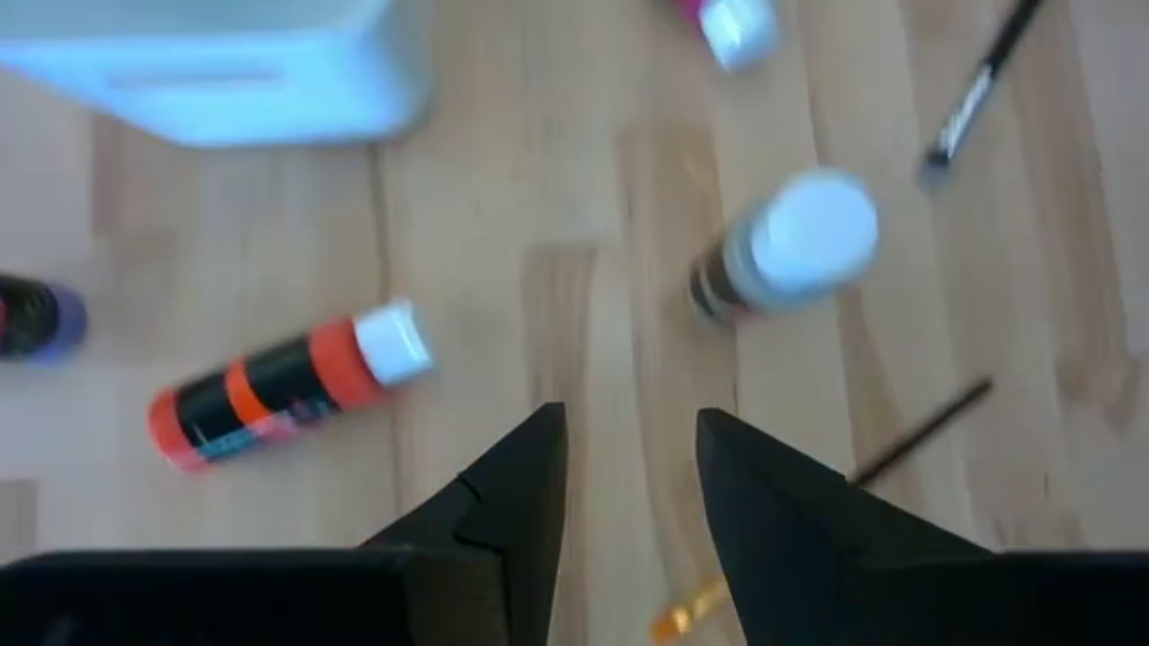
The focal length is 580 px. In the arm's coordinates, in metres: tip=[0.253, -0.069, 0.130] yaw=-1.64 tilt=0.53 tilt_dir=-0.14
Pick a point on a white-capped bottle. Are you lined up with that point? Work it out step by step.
White-capped bottle: pixel (789, 252)
Where the gripper would land: (593, 433)
Error right in the image ≈ 0.044 m
Error up in the image ≈ 0.043 m
Image right, in the arm's axes = (cos(yaw), sin(yaw)) = (cos(-1.64), sin(-1.64)) = (-0.069, -0.998)
Image up, in the arm's axes = (-sin(yaw), cos(yaw)) = (0.998, -0.069)
Move = error right × image right + error up × image up = 0.044 × (-0.069, -0.998) + 0.043 × (0.998, -0.069) = (0.040, -0.047) m
Goal = tip + move = (0.253, -0.069) + (0.040, -0.047) = (0.293, -0.116) m
Length of the move = √(0.040² + (-0.047)²) = 0.062 m
Lined up (within 0.02 m)? 0.062 ≥ 0.02, so no
